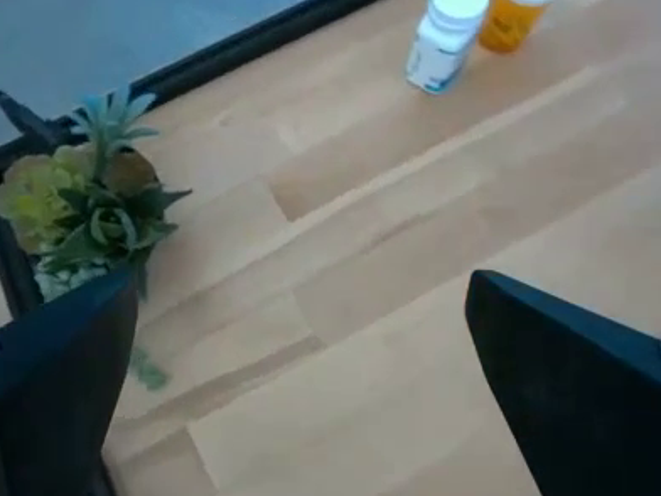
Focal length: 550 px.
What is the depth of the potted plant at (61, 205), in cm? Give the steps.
Actual span ≈ 10.0 cm
Edge pixels: (10, 225), (154, 170)
Apparent span = √((154 - 10)² + (225 - 170)²) = 154 px
Distance from the camera = focal length × actual span / apparent span = 550 × 10.0 / 154 = 35.7 cm
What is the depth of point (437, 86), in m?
0.443
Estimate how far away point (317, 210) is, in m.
0.423
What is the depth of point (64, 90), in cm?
155.4
